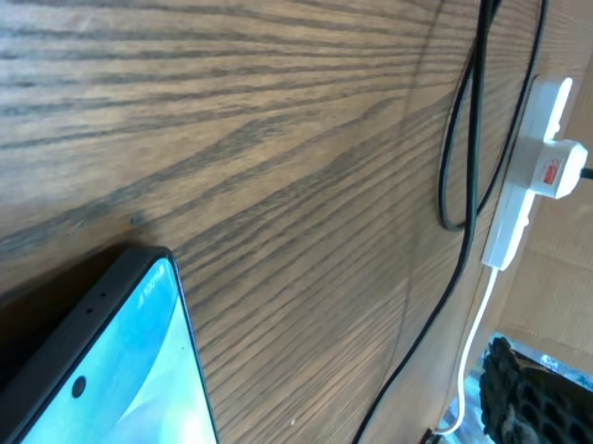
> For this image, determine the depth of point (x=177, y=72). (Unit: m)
Looks like 0.090 m.
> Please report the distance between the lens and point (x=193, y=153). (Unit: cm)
Depth: 10.1 cm.
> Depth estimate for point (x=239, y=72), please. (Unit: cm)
About 10.4 cm.
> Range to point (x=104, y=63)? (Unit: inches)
Roughly 3.1 in from the viewpoint.
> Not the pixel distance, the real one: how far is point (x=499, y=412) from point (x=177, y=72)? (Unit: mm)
Approximately 107 mm.
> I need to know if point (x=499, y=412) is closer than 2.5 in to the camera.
nope
